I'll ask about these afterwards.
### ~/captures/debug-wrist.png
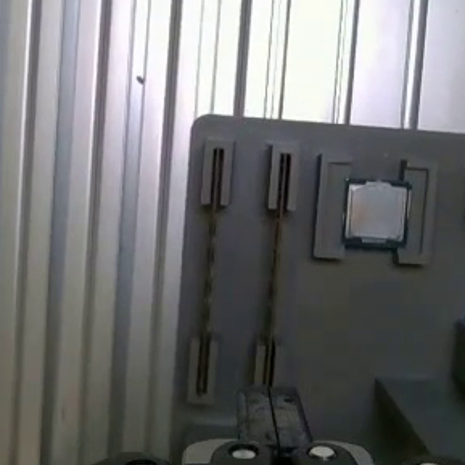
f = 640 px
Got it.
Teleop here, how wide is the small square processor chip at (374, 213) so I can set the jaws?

0.034 meters

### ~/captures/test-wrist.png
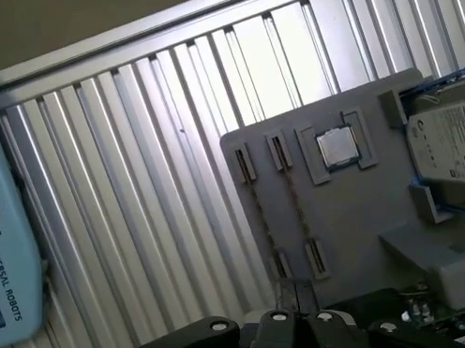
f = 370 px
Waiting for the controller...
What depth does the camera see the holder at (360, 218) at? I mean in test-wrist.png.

0.364 meters

